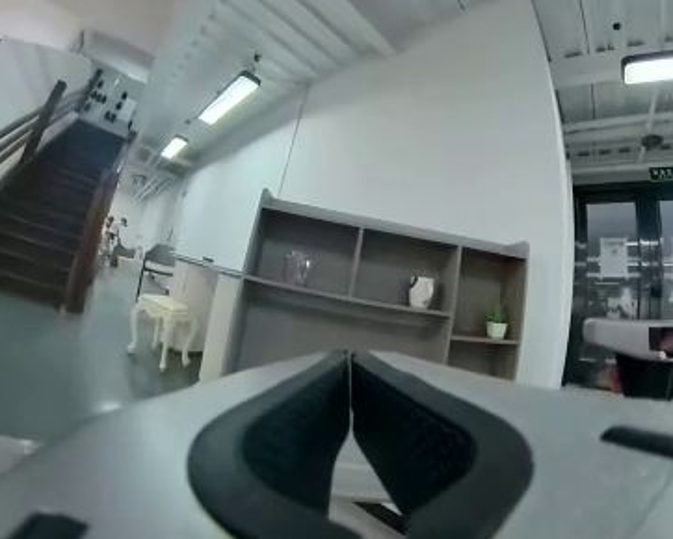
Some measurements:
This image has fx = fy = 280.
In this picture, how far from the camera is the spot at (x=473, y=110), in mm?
approx. 1153 mm

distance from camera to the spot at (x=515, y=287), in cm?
approx. 84.9 cm

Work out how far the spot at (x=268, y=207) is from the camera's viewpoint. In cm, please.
approx. 80.7 cm

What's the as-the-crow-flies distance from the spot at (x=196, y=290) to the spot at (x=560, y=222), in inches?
approx. 88.9 in

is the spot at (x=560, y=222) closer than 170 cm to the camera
yes

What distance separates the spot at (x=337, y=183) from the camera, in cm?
approx. 179.1 cm

